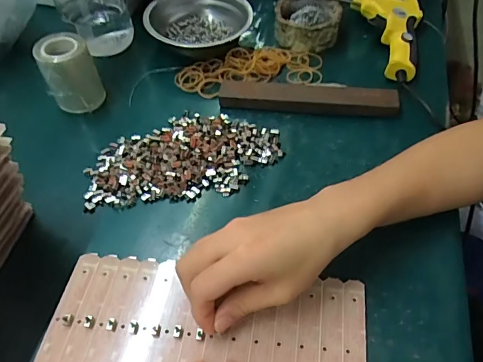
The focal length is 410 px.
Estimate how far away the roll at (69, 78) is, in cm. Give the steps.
Edges: (52, 33), (88, 113)
Real span ≈ 9.3 cm
Span in pixels = √((88 - 52)² + (113 - 33)²) = 88 px
Distance = focal length · real span / span in pixels = 410 · 9.3 / 88 = 43.3 cm
